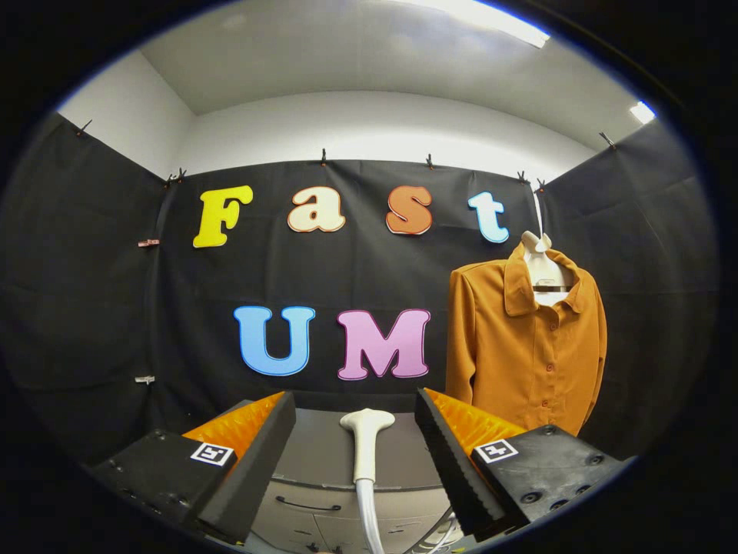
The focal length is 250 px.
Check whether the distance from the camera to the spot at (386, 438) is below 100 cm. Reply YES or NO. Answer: YES
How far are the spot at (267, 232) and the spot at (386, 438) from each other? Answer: 94.0 cm
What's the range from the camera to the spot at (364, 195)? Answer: 107.0 cm
